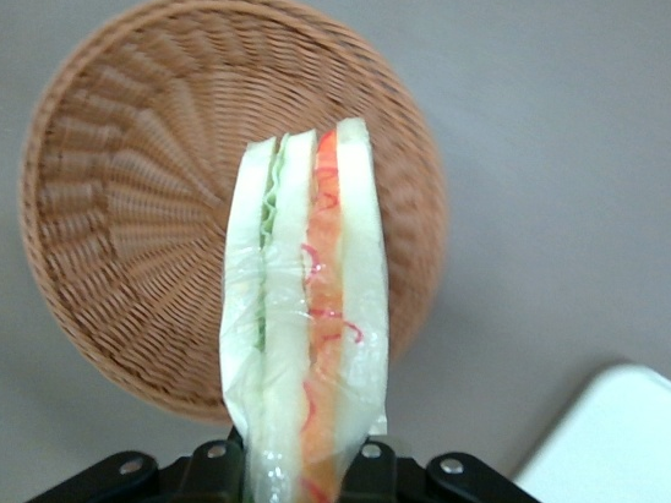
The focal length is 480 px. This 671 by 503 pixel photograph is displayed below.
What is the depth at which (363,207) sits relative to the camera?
152 mm

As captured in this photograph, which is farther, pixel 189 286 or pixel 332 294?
pixel 189 286

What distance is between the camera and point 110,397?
1.351 feet

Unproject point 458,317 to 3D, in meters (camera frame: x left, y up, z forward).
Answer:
(-0.096, -0.051, 0.367)

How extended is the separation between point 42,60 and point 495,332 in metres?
0.41

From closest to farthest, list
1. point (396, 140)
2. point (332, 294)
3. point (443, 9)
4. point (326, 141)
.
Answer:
point (332, 294), point (326, 141), point (396, 140), point (443, 9)

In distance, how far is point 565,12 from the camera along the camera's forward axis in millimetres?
324

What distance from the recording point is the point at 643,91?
32.6 centimetres

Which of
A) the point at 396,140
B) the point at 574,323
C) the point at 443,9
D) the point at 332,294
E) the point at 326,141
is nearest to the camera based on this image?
the point at 332,294

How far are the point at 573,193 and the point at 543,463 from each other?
216mm

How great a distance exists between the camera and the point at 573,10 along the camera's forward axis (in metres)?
0.32

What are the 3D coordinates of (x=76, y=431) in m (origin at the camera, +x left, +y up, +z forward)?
(0.231, -0.161, 0.421)

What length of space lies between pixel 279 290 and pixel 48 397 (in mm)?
385

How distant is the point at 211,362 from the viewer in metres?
0.37

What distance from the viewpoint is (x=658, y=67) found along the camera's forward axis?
323 mm

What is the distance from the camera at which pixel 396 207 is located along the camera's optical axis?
0.33 meters

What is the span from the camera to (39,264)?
1.109ft

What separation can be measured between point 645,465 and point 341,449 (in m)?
0.37

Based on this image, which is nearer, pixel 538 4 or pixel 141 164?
pixel 538 4

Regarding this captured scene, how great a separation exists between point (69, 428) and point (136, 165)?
24.7cm

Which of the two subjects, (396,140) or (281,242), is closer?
(281,242)

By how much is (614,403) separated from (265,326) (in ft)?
1.12

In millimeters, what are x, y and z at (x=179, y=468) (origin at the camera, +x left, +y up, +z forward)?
(38, -53, 115)
